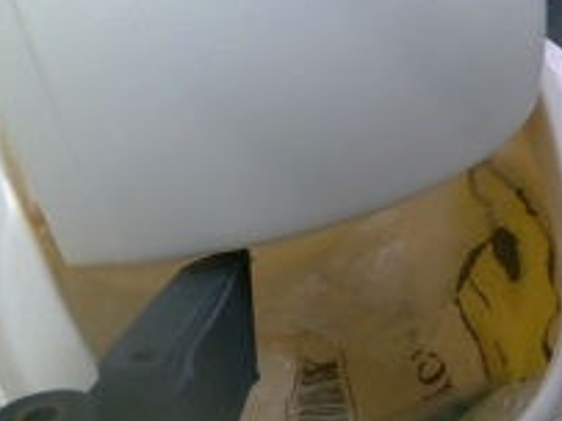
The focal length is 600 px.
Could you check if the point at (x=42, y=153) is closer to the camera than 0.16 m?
Yes.
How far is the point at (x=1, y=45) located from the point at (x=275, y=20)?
0.043 m.
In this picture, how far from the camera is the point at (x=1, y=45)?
0.102 m.
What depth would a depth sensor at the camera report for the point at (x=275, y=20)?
0.089 m.
